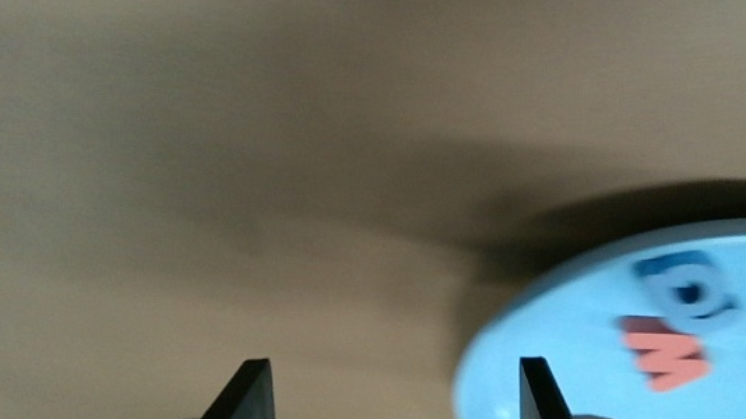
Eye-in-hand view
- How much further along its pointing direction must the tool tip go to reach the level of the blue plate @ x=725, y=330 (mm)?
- 25 mm
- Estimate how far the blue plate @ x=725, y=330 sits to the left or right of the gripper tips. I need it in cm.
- right 11.5 cm
